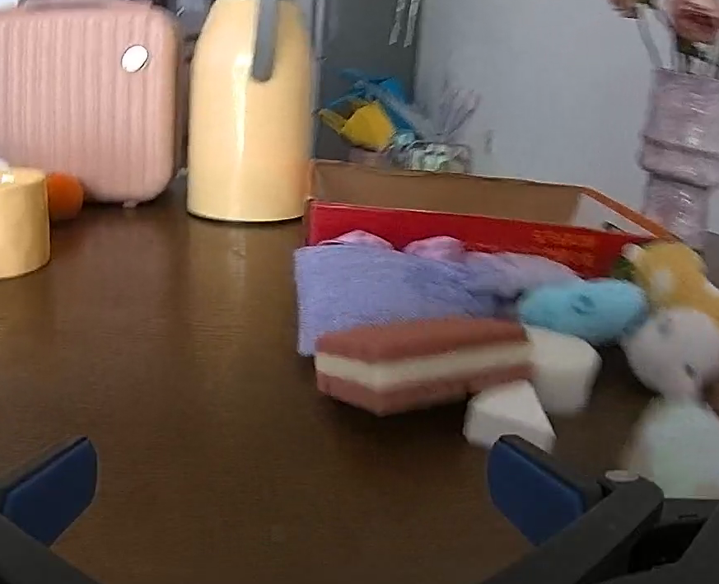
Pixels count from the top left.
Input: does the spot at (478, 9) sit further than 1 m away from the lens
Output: Yep.
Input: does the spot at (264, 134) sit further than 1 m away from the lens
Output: Nope.
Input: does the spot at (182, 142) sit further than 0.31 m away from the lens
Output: Yep.
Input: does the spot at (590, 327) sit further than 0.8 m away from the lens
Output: Nope.
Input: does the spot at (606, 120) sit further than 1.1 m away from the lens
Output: Yep.
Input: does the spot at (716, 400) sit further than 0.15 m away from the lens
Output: Yep.
